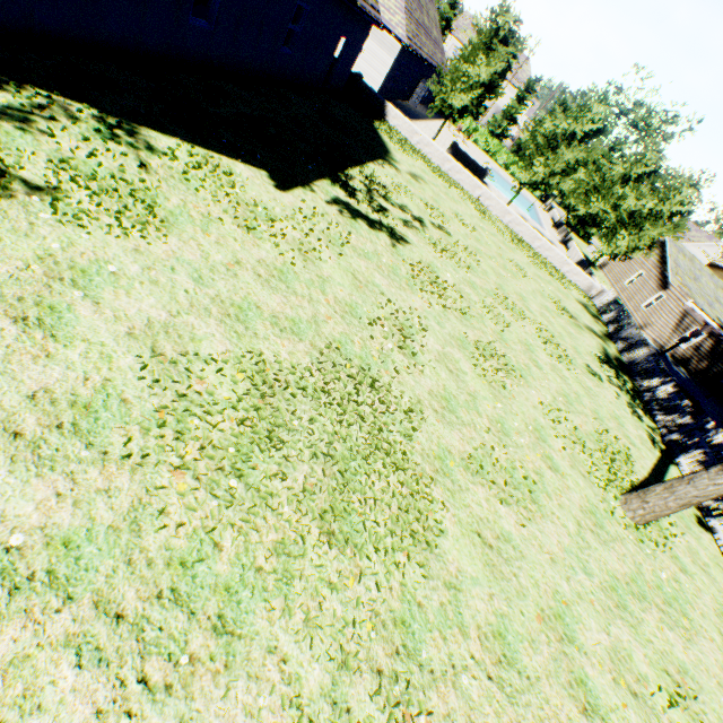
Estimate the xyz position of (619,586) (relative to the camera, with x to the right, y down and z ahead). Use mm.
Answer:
(4661, 4069, 6527)

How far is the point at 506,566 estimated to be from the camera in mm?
5324

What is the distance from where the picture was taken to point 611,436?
10.8 m

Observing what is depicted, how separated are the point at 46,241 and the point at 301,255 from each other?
4042 mm

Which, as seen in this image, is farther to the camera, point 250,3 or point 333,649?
point 250,3

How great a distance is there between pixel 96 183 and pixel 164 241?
132 centimetres

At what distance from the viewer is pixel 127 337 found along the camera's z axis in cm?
425

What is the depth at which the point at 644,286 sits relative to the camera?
2989cm

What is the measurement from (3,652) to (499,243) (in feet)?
67.7

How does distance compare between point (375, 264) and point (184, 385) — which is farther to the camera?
point (375, 264)

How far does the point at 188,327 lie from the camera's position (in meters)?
4.81

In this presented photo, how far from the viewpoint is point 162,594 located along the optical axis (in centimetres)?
302

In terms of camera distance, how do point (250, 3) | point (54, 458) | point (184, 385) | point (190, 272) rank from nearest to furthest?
1. point (54, 458)
2. point (184, 385)
3. point (190, 272)
4. point (250, 3)

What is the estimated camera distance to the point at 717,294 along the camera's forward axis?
97.9 feet

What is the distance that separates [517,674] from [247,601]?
348cm

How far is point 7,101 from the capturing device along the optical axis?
5.49 meters

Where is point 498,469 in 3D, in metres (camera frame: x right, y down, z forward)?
(2.54, 2.00, 6.69)

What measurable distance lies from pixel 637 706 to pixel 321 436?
585 centimetres

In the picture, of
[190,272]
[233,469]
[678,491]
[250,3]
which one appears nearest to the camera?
[233,469]

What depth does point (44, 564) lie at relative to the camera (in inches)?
108

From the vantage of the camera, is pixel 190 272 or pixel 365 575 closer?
pixel 365 575

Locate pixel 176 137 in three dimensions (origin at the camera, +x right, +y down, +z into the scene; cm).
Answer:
(-388, -472, 760)

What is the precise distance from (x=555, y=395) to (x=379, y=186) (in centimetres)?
934
